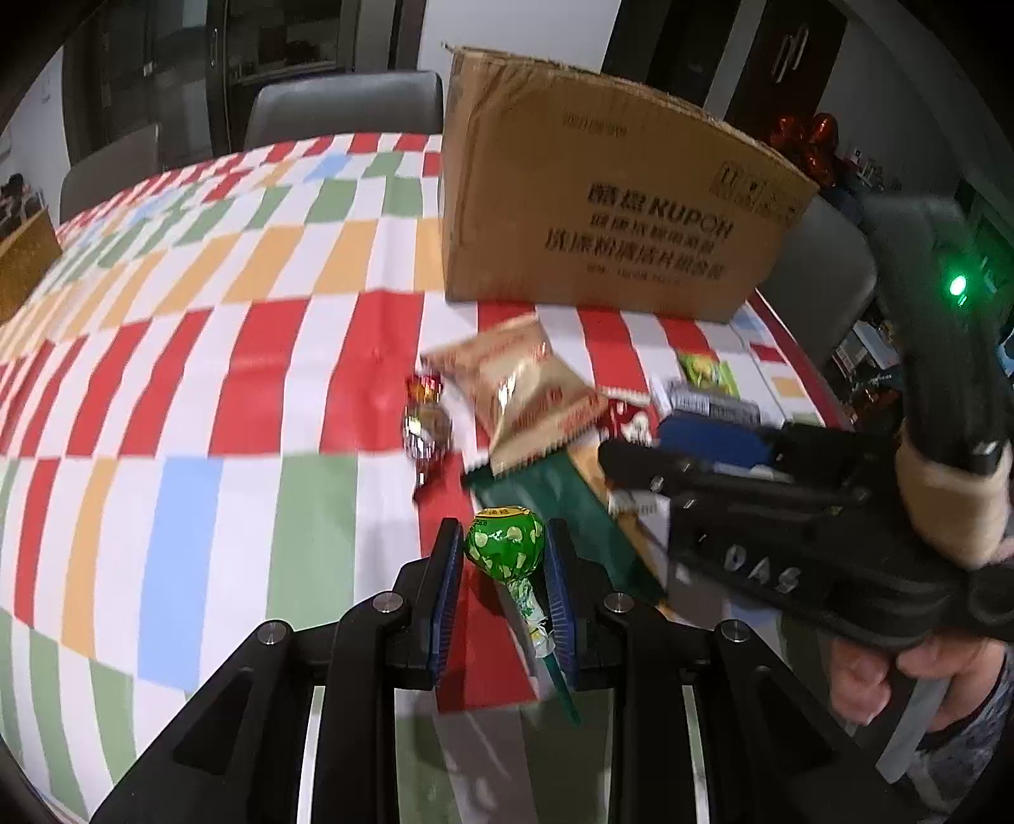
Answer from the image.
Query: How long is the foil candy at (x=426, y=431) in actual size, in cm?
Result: 5.0
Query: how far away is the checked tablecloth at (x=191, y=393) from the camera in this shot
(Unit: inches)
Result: 6.5
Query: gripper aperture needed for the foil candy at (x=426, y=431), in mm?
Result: 21
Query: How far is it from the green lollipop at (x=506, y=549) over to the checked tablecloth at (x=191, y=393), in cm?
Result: 19.0
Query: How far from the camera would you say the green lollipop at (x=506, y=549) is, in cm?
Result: 10.8
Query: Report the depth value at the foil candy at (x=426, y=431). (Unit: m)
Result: 0.160
